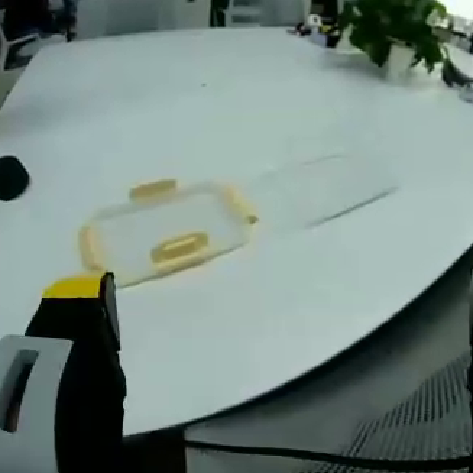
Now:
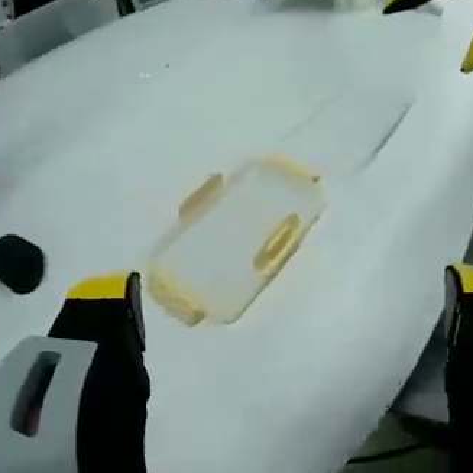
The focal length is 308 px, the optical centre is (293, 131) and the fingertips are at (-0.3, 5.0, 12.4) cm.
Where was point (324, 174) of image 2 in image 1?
[264, 218]
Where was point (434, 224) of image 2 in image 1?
[340, 303]
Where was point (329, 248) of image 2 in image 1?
[224, 276]
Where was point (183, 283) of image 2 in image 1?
[100, 244]
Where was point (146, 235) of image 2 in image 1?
[103, 200]
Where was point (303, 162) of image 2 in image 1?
[249, 201]
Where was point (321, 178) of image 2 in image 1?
[259, 221]
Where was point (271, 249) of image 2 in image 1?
[169, 250]
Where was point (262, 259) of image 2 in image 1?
[158, 254]
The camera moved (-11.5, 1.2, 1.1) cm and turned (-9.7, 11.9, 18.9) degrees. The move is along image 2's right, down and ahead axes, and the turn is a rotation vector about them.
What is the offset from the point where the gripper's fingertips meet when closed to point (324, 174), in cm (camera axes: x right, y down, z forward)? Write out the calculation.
Same point in image 1: (264, 218)
Lens distortion: small
Without the rotation = (264, 218) rotated by (9.7, -11.9, -18.9) degrees = (222, 181)
Shift in x = 222 - 324 = -102 px
Pixels from centre = 222 - 293 = -71 px
Depth = (focal length * move right - pixels from centre * move ahead) / shift = (308 * (-11.5) - (-71) * 1.1) / (-102) = (-3542 - (-78.1)) / (-102) = -3463.9 / (-102) = 34.0 cm
Right of the camera = (x - centre x) * depth / focal length = (324 - 293) * 34.0 / 308 = 3.4 cm
Down from the camera = (y - centre y) * depth / focal length = (174 - 131) * 34.0 / 308 = 4.7 cm
Offset = (right, down, depth) - fingertips = (3.4, 4.7, 34.0) - (-0.3, 5.0, 12.4) = (3.7, -0.3, 21.6) cm
Would closing now pinch that exact spot? no
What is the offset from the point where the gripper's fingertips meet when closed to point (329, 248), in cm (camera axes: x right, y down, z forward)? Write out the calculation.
Same point in image 1: (224, 276)
Lens distortion: large, but it mostly cancels out here
Without the rotation = (224, 276) rotated by (9.7, -11.9, -18.9) degrees = (204, 247)
Shift in x = 204 - 329 = -125 px
Pixels from centre = 204 - 293 = -89 px
Depth = (focal length * move right - pixels from centre * move ahead) / shift = (308 * (-11.5) - (-89) * 1.1) / (-125) = (-3542 - (-97.9)) / (-125) = -3444.1 / (-125) = 27.6 cm
Right of the camera: about 3.4 cm
Down from the camera: about 11.0 cm
Offset = (right, down, depth) - fingertips = (3.4, 11.0, 27.6) - (-0.3, 5.0, 12.4) = (3.7, 6.0, 15.2) cm
Would closing now pinch that exact spot? no
